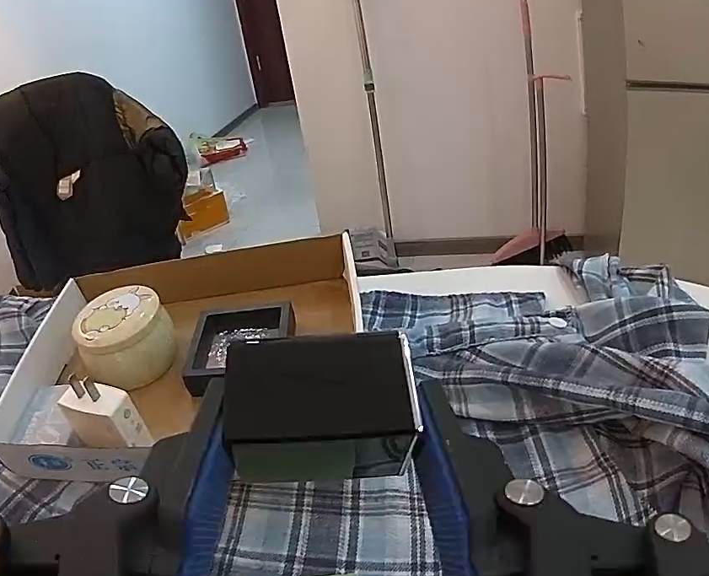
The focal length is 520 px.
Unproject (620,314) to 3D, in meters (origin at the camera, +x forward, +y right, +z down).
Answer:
(0.301, 0.170, 0.019)

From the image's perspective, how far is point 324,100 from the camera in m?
1.62

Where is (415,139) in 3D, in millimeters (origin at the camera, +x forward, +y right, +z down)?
(1635, 202, -480)

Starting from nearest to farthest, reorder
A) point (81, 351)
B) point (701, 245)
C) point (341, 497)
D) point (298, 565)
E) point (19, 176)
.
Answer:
1. point (298, 565)
2. point (341, 497)
3. point (81, 351)
4. point (701, 245)
5. point (19, 176)

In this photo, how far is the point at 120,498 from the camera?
71mm

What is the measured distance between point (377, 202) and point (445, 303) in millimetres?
1433

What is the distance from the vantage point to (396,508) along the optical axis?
246 millimetres

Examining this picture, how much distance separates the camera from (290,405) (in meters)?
0.10

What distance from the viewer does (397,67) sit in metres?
1.51

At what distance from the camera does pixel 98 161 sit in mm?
1334

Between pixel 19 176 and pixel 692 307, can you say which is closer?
pixel 692 307

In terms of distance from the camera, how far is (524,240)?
1.52 metres

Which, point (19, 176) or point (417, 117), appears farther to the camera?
point (417, 117)

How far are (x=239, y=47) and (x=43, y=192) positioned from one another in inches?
126.27

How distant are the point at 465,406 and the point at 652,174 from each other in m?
1.08

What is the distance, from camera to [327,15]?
1463 mm

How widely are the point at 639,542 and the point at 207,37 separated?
4089 mm

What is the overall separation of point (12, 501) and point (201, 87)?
3643 mm

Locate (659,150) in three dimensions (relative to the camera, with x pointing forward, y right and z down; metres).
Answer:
(1.041, 0.727, -0.311)

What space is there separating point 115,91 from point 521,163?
129.6 centimetres

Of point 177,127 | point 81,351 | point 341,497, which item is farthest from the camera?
point 177,127

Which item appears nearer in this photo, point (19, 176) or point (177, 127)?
point (19, 176)

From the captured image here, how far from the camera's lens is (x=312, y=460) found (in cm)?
10.3
